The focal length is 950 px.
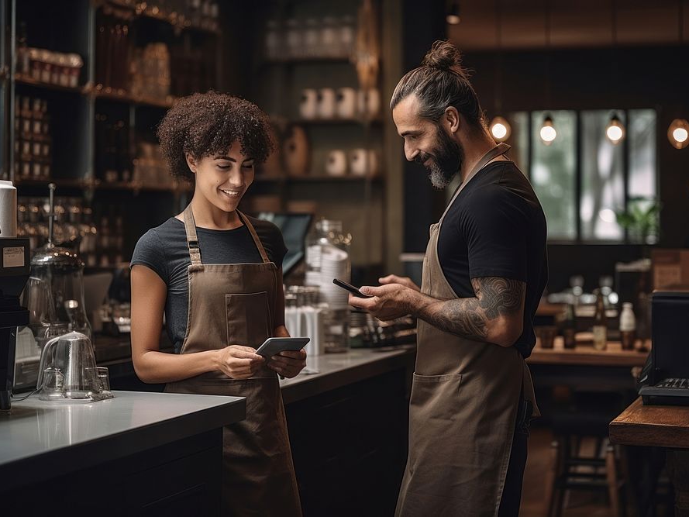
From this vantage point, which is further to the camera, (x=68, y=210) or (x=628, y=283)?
(x=628, y=283)

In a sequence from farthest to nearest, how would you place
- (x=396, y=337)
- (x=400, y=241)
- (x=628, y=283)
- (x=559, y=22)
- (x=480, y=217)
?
(x=559, y=22) > (x=400, y=241) > (x=628, y=283) > (x=396, y=337) > (x=480, y=217)

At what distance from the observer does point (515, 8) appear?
9274mm

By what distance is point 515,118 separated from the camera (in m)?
12.0

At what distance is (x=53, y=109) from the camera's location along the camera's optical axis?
17.3 feet

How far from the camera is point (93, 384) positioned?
237 centimetres

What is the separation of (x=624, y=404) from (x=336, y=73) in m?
3.62

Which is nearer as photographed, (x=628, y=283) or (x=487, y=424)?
(x=487, y=424)

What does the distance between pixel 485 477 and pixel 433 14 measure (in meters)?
5.11

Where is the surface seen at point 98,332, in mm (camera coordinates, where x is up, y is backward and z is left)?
(-327, -4181, 1093)

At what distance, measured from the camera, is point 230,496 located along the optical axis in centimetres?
244

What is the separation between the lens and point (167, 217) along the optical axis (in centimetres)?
616

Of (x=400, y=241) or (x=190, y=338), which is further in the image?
(x=400, y=241)

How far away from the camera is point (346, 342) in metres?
3.78

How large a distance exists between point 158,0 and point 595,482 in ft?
12.6

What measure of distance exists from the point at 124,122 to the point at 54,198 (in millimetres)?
852

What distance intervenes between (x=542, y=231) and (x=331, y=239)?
1.83 m

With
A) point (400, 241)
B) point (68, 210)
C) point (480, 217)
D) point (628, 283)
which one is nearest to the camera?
point (480, 217)

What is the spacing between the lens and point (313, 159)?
7.54 meters

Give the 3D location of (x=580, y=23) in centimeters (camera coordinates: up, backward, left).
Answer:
(243, -981, -245)

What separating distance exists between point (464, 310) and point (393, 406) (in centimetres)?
166

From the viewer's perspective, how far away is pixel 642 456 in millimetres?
5168

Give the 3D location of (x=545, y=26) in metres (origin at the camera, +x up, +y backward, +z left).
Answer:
(2.44, -9.99, -2.12)
